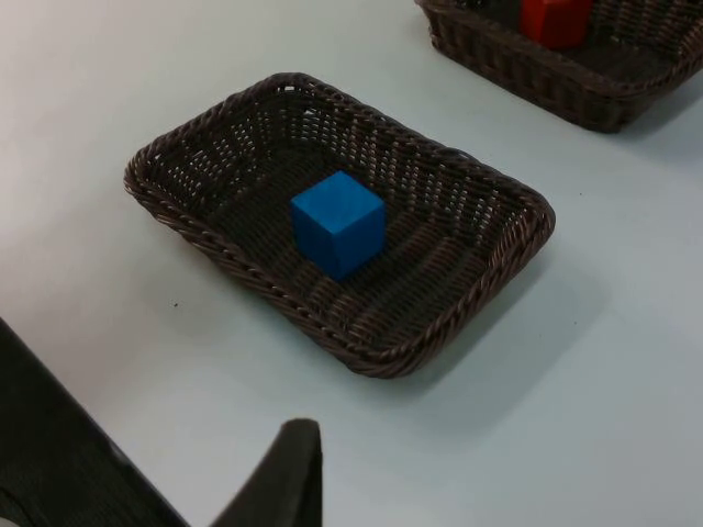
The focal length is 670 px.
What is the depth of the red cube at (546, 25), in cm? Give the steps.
Real span ~ 6.5 cm
Edge pixels: (520, 25), (587, 25)
Apparent span = 587 - 520 = 67 px
Depth = focal length * real span / apparent span = 670 * 6.5 / 67 = 65.0 cm
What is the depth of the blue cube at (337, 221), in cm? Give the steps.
Real span ~ 6.9 cm
Edge pixels: (314, 185), (365, 263)
Apparent span = sqrt((365 - 314)**2 + (263 - 185)**2) = 93 px
Depth = focal length * real span / apparent span = 670 * 6.9 / 93 = 49.7 cm
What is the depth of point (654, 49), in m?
0.675
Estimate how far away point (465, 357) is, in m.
0.460
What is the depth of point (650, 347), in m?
0.460
